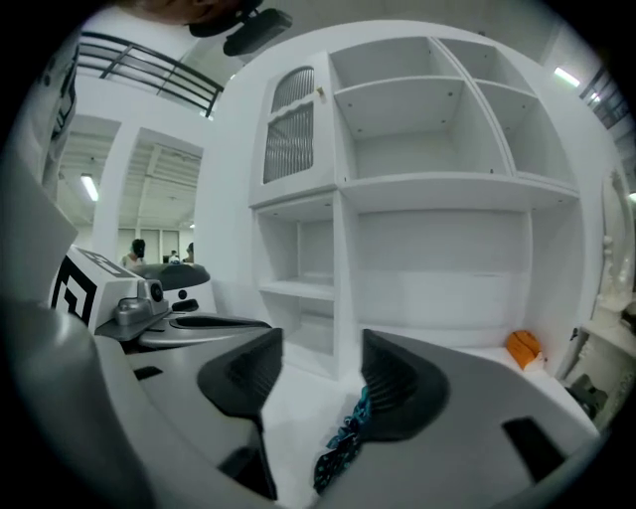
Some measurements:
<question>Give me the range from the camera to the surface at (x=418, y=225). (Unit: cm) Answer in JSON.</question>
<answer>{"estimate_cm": 46.7}</answer>
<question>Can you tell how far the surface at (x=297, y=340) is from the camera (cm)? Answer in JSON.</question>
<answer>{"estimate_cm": 56.5}</answer>
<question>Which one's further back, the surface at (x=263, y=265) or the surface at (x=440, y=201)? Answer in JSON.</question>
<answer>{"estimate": "surface at (x=263, y=265)"}</answer>
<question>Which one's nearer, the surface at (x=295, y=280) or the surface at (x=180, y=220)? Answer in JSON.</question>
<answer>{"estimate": "surface at (x=295, y=280)"}</answer>
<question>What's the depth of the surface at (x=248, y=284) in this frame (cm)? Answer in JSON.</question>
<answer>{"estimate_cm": 88.4}</answer>
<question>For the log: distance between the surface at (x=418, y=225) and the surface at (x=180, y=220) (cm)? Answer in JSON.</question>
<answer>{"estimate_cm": 625.6}</answer>
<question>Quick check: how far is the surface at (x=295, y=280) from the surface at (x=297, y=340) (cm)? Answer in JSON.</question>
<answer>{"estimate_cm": 25.0}</answer>
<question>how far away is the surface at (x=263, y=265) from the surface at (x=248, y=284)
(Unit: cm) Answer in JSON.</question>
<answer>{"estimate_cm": 47.3}</answer>
